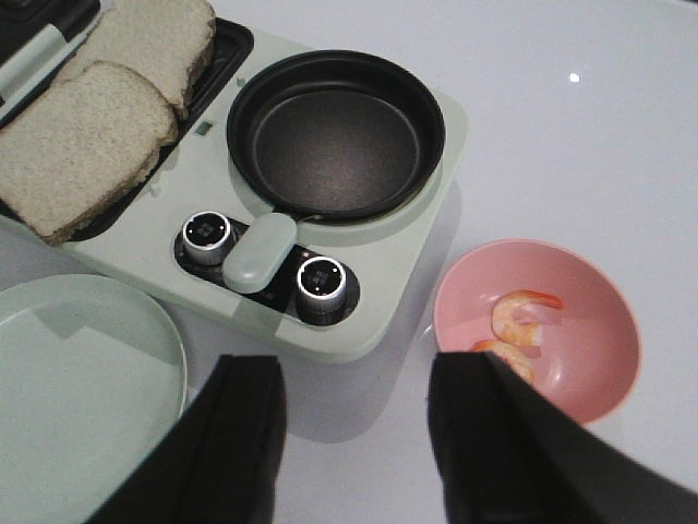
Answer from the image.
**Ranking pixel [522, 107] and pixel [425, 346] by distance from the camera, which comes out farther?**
Pixel [522, 107]

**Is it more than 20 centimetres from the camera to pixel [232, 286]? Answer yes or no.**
Yes

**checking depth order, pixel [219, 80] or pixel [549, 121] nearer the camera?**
Pixel [219, 80]

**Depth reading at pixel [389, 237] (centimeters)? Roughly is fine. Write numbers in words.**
Thirty-eight centimetres

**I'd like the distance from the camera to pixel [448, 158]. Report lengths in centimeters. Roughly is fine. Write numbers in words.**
Forty-two centimetres

